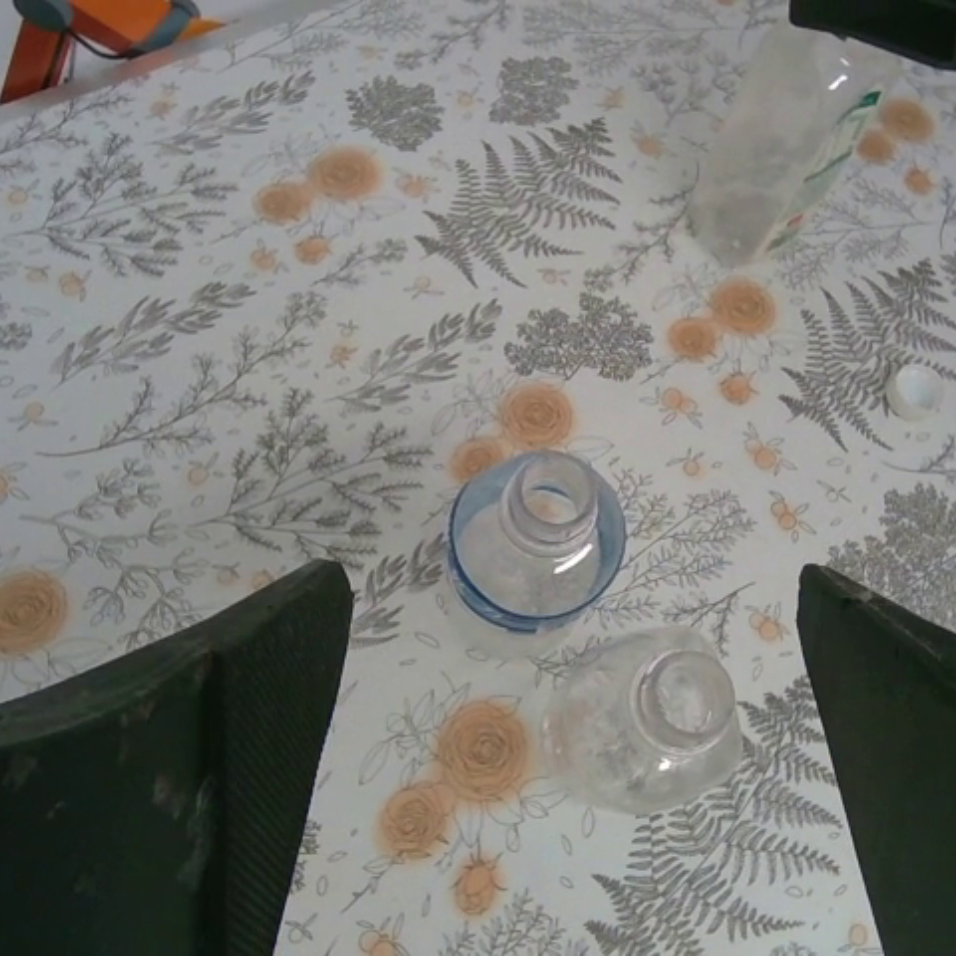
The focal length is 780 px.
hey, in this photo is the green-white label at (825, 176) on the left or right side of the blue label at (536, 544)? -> right
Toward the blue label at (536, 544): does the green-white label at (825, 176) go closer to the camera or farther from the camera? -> closer
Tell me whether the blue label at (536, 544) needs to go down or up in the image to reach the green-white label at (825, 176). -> up
